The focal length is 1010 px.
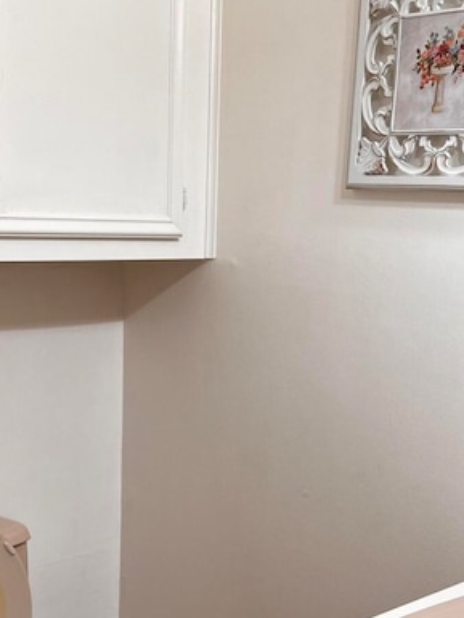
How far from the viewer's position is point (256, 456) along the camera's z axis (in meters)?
2.20

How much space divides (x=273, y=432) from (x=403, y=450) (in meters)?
0.33

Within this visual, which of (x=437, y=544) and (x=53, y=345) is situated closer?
(x=437, y=544)

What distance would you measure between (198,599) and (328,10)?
133cm

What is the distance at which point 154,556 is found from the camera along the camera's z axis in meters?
2.48

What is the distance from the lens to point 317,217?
2054mm

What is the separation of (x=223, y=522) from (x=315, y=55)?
102 cm

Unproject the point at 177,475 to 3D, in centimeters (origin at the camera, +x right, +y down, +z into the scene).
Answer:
(-13, 40, 239)

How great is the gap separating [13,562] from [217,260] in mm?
792

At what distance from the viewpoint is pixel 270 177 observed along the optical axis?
2142 mm

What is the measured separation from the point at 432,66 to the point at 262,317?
62 centimetres

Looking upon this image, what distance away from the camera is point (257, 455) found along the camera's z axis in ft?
7.19

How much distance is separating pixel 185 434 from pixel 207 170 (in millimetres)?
605

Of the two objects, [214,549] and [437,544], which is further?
[214,549]

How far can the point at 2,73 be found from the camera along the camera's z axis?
6.11 feet

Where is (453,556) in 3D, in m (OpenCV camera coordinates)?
(0.41, 0.46, 1.85)

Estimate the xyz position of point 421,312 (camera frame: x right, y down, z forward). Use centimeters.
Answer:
(35, 1, 188)

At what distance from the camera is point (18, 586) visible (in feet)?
6.91

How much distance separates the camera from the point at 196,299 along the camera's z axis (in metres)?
2.32

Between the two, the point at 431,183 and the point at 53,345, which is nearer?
the point at 431,183

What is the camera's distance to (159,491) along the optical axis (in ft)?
8.02
